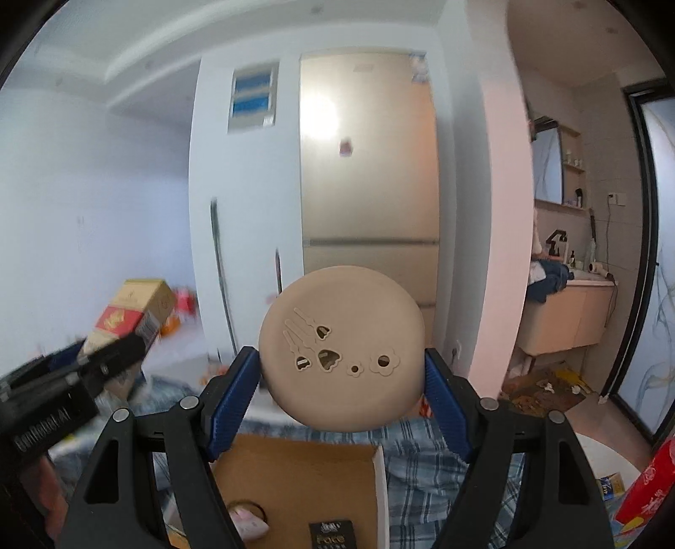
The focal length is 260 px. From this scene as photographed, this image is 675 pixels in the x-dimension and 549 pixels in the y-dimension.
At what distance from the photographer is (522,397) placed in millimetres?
1218

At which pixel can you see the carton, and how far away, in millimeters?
(135,315), 128 millimeters

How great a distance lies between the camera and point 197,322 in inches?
99.54

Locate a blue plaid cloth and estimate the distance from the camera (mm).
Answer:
(422,469), 277 mm

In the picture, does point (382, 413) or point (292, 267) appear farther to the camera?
point (292, 267)

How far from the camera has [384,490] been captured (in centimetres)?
22.9

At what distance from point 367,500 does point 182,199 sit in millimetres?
3642

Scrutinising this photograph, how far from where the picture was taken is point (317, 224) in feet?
3.12

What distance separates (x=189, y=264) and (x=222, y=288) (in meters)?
1.99

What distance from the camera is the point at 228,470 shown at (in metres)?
0.27

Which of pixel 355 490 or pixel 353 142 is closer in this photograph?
pixel 355 490

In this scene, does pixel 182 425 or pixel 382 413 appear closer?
pixel 182 425

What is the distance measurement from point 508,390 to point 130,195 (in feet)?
12.59

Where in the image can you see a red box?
(646, 490)

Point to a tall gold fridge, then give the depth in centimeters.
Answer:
[367,182], 89.0 centimeters

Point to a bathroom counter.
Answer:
(565, 313)

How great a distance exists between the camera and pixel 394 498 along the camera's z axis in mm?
242

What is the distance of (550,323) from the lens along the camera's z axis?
0.98 metres

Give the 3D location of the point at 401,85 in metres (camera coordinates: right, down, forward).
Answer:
(0.251, -0.761, 0.769)

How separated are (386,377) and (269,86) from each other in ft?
5.82

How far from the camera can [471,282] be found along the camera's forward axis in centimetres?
116.4

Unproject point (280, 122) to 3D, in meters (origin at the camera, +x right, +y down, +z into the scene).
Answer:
(-0.338, -0.957, 1.319)

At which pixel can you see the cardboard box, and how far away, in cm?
(300, 477), 27.4 cm
